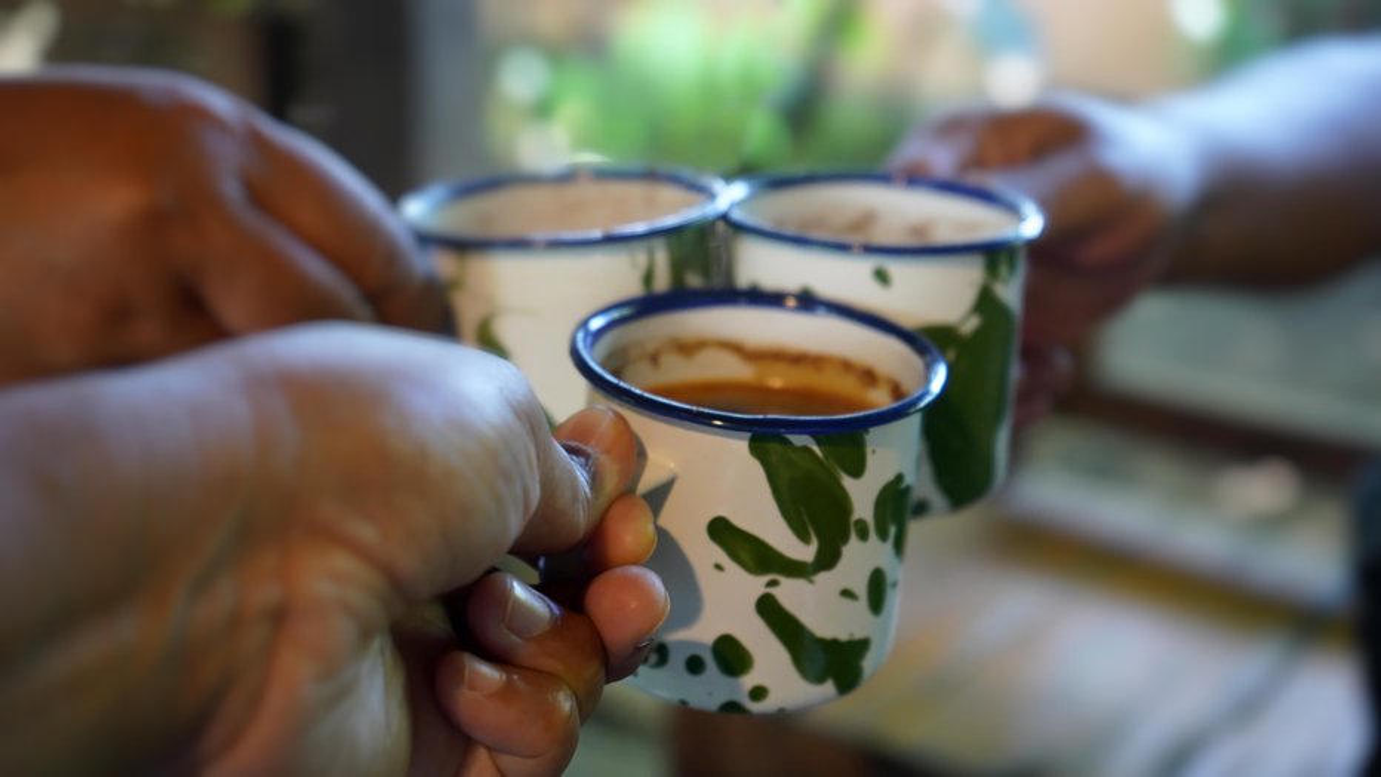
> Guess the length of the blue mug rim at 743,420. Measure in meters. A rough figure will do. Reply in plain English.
End to end, the blue mug rim at 743,420 spans about 0.08 meters.
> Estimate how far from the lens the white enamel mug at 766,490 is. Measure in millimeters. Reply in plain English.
Measured from the camera, the white enamel mug at 766,490 is 402 millimeters away.
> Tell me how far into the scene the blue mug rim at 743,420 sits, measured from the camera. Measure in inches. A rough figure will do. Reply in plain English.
The camera is separated from the blue mug rim at 743,420 by 16 inches.
